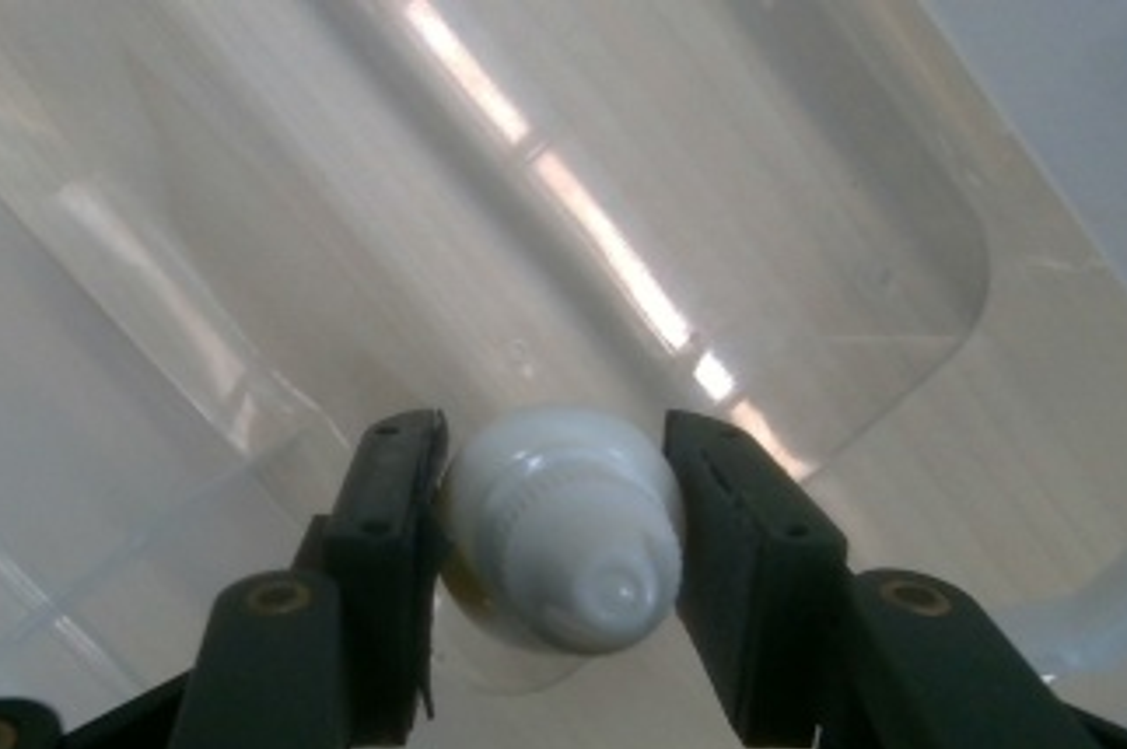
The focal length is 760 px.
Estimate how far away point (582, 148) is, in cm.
18.1
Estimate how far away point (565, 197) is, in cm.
18.2
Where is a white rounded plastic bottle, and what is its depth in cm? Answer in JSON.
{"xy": [561, 533], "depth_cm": 7.9}
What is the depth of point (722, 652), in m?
0.083
